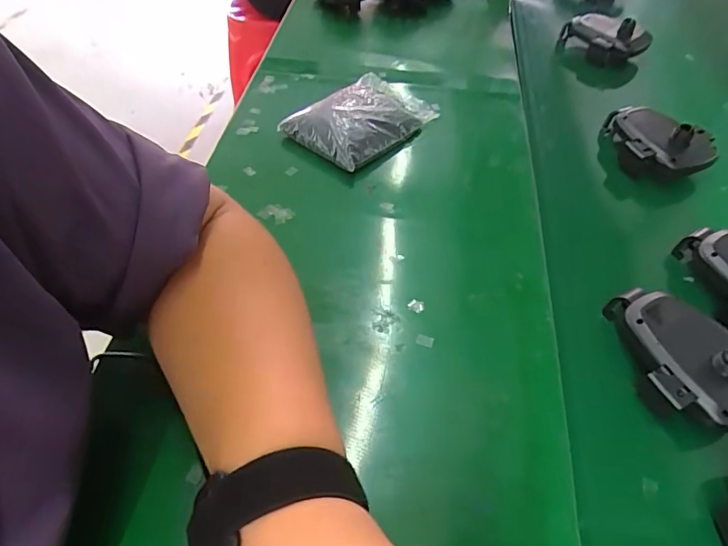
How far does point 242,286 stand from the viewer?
26.9 centimetres

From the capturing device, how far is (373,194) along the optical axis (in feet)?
1.526

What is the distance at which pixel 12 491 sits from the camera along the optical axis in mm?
195

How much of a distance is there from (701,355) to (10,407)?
40.9cm

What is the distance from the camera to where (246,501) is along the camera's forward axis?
6.98 inches

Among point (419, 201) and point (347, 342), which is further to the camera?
point (419, 201)

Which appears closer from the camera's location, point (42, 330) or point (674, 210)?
point (42, 330)

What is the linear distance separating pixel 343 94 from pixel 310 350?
0.354 meters

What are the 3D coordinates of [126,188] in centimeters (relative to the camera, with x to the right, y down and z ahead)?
(-12.0, -4.3, 23.2)

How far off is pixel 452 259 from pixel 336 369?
0.460 feet

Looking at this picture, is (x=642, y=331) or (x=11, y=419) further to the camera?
(x=642, y=331)

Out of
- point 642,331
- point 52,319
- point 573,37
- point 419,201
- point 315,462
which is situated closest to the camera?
point 315,462

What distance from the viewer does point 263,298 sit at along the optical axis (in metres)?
0.271

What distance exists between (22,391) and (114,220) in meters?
0.086

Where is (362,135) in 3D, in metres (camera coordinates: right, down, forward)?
(-0.001, -0.143, 0.478)

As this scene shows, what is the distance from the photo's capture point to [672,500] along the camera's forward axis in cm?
30.0

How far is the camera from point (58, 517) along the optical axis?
0.711 ft

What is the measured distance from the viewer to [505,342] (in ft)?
1.161

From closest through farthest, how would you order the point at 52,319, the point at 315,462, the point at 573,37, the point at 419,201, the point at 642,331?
the point at 315,462, the point at 52,319, the point at 642,331, the point at 419,201, the point at 573,37

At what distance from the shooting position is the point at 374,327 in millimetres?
362

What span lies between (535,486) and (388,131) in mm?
359

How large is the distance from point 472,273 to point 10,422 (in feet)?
1.041

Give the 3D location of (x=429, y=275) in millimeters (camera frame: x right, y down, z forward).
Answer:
(55, 2, 388)
